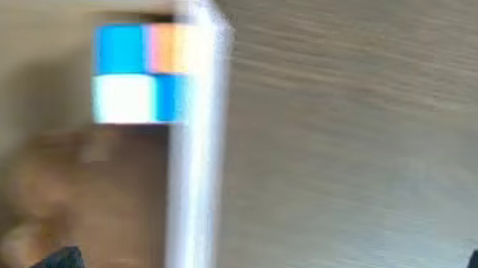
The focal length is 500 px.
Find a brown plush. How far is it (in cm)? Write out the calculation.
Location: (88, 187)
Edges: (13, 230), (163, 234)
Size in pixels = √((163 - 13)² + (234 - 230)²) = 150 px
Actual size ≈ 7.0 cm
Distance = focal length × actual size / size in pixels = 500 × 7.0 / 150 = 23.3 cm
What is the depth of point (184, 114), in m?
0.240
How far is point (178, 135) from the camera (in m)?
0.256
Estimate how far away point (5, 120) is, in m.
0.301
